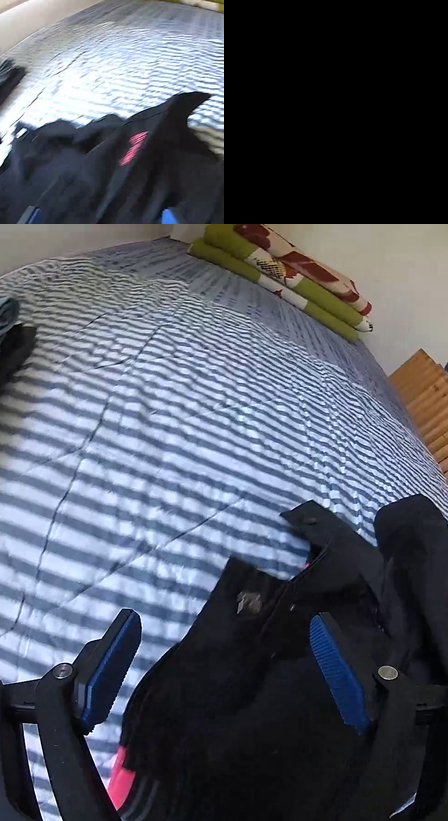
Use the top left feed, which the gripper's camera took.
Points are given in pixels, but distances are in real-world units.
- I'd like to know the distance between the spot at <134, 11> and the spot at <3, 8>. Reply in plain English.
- Straight-line distance, the spot at <134, 11> to the spot at <3, 8>: 69.6 centimetres.
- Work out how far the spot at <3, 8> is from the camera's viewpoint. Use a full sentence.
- The spot at <3, 8> has a depth from the camera of 65.3 centimetres.
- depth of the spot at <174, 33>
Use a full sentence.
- Measured from the camera, the spot at <174, 33> is 74.0 centimetres away.
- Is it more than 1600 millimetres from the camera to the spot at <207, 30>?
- No.
